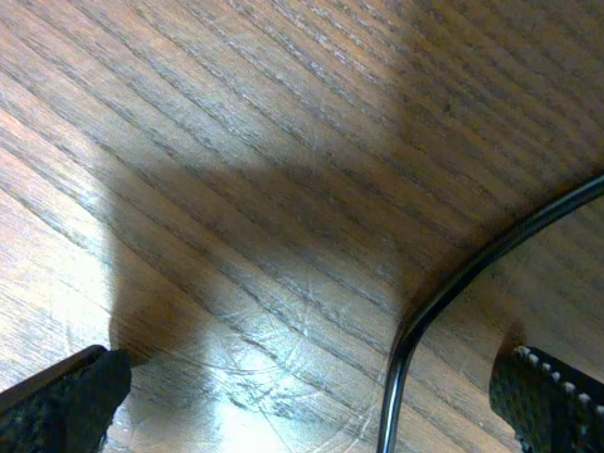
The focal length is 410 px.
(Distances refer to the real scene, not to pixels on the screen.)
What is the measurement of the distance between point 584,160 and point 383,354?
0.059 m

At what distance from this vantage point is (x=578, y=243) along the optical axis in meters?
0.084

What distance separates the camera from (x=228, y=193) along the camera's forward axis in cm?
8.6

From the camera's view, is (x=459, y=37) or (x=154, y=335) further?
(x=154, y=335)

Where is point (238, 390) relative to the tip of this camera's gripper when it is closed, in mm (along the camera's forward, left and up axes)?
(5, 17, -6)

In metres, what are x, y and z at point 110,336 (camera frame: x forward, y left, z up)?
(0.098, 0.045, -0.026)

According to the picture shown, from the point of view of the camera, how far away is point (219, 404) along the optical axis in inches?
3.99

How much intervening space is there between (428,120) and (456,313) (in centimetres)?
4.3

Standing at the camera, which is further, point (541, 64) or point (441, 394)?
point (441, 394)

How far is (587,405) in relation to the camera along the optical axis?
65 millimetres

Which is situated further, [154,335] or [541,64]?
[154,335]

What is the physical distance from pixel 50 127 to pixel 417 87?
0.074 m

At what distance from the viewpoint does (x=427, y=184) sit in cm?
8.3

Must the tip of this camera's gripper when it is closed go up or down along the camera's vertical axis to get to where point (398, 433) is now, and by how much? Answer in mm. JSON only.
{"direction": "down", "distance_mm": 18}

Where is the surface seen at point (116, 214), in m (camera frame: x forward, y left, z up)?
(0.089, 0.040, 0.003)

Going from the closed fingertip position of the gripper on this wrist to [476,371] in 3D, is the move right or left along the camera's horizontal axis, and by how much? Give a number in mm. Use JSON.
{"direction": "right", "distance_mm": 39}

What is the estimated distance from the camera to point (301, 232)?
0.287 feet

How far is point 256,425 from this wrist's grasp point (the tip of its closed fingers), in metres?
0.022

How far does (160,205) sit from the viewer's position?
8.8 cm

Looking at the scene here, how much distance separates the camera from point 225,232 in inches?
3.48

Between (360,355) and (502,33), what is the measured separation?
2.87 inches

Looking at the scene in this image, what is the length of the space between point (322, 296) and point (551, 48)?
6.7 cm

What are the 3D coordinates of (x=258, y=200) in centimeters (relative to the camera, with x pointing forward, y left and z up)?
(8.6, 0.9, 0.5)

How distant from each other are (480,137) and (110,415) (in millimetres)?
95

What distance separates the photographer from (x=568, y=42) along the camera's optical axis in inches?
2.90
